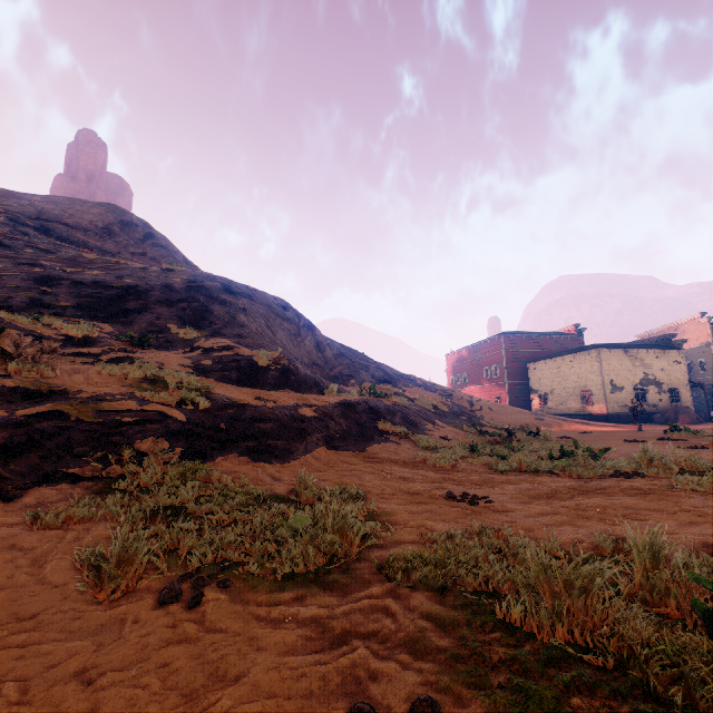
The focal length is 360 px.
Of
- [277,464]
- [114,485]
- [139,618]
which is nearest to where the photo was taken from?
[139,618]

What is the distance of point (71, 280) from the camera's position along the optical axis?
1387 cm

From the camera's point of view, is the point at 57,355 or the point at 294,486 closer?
the point at 294,486

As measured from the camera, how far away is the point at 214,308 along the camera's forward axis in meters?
16.6

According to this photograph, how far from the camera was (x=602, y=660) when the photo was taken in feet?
5.21

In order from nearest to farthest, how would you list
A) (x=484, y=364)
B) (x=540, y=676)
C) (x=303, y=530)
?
(x=540, y=676) < (x=303, y=530) < (x=484, y=364)

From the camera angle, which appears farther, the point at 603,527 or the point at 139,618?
the point at 603,527

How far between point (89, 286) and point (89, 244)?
47.5ft

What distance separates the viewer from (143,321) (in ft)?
42.1

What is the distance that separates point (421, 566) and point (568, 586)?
985mm

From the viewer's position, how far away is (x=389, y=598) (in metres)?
2.20

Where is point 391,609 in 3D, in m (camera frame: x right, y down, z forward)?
(0.21, 1.51, 2.12)

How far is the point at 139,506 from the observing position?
374cm

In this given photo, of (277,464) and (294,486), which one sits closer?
(294,486)

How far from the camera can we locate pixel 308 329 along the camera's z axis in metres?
26.1

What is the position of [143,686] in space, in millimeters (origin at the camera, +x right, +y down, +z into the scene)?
(-928, 1437, 1551)

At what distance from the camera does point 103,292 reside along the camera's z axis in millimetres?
13586

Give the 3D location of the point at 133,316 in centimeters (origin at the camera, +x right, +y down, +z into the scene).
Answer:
(-807, -143, 1288)

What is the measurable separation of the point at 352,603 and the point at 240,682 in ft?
2.69

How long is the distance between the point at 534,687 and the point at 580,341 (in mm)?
54221

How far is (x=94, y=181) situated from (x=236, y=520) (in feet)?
311

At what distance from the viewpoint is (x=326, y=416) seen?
8.91 meters

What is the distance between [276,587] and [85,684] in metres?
1.05
